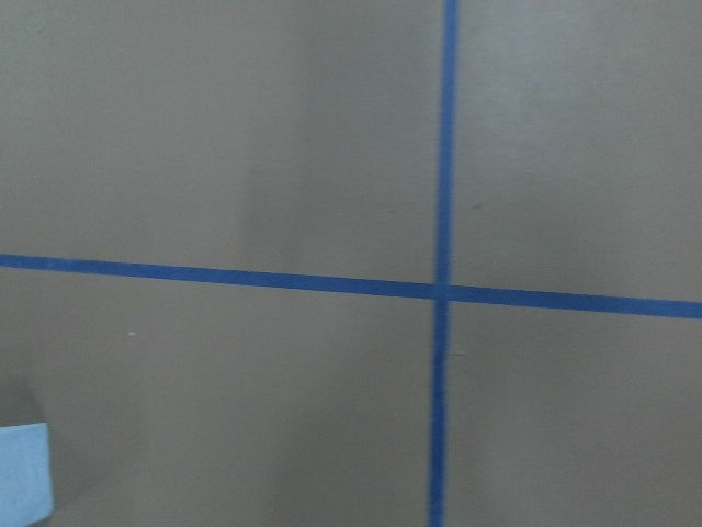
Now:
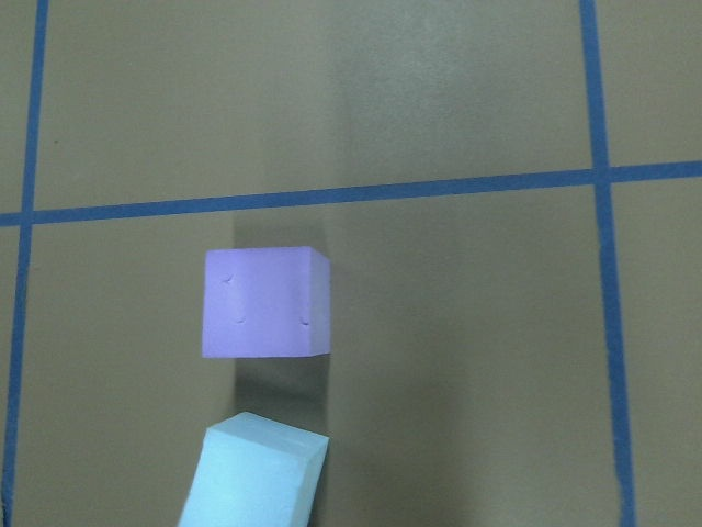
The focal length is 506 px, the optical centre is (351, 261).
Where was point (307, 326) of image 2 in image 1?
out of view
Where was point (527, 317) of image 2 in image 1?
out of view
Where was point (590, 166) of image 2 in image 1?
out of view
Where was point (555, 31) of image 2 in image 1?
out of view
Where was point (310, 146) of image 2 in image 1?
out of view
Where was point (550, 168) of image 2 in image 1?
out of view
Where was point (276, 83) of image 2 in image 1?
[673, 177]
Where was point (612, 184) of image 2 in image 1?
out of view
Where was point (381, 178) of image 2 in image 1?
out of view
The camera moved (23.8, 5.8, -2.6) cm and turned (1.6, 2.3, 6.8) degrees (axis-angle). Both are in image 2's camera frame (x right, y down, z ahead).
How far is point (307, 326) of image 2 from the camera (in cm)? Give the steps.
Match in image 1: out of view, so can't triangulate
Estimated depth ≈ 27.2 cm
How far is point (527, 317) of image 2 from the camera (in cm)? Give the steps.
Match in image 1: out of view, so can't triangulate
Estimated depth ≈ 31.4 cm
